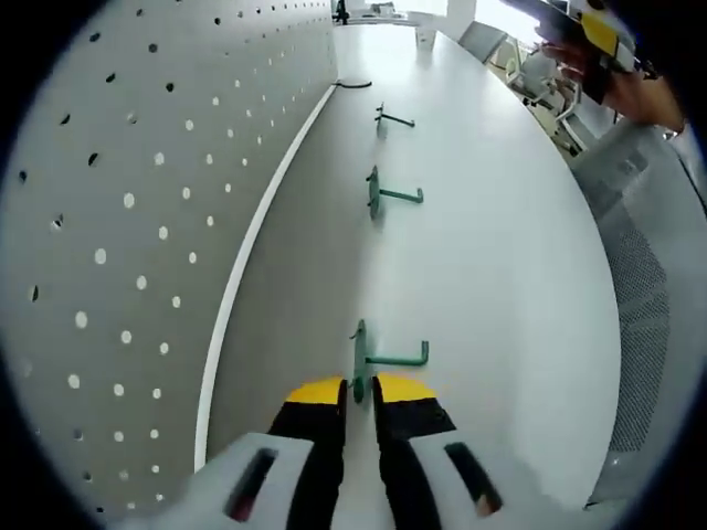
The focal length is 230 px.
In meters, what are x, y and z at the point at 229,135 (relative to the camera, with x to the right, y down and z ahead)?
(-0.080, -0.084, 0.112)

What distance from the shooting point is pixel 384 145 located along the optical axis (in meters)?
0.207

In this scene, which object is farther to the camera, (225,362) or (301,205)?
(301,205)

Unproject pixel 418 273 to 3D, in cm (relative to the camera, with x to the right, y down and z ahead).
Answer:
(4.0, 0.2, 14.8)

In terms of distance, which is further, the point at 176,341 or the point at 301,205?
the point at 301,205

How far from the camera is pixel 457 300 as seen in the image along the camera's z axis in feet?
0.455

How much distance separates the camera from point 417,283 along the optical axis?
14.5cm

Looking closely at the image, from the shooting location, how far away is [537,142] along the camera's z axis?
22.0 cm

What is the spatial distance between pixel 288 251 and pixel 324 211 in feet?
0.135

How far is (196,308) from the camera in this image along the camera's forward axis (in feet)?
0.363

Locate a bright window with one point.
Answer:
(503, 12)

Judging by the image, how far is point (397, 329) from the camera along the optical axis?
5.26 inches

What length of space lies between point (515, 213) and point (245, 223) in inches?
8.68

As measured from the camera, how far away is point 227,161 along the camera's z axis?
4.65 inches

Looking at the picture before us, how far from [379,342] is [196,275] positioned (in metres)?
0.113

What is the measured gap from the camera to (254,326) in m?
0.137

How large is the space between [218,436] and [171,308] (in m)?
0.092

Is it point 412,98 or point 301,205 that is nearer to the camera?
point 301,205
